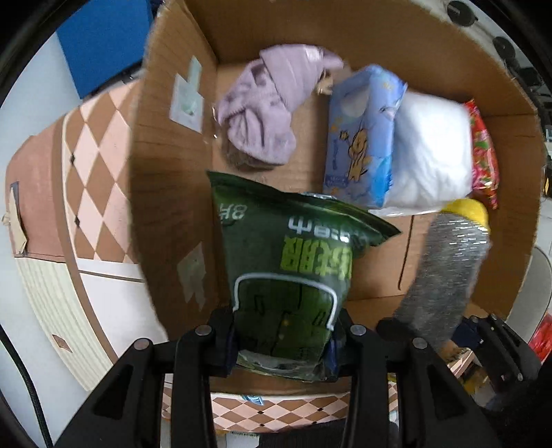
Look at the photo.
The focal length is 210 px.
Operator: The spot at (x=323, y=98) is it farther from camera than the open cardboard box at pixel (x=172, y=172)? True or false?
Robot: True.
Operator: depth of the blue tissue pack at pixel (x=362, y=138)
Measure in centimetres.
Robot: 11.2 cm.
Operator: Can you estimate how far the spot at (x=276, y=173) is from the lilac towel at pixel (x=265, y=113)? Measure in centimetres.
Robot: 6.3 cm.
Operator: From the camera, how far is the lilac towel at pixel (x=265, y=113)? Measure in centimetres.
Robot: 11.2 cm.
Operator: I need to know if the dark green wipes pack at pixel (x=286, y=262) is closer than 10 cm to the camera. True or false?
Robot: True.
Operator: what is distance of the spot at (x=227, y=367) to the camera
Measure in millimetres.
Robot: 62 mm.
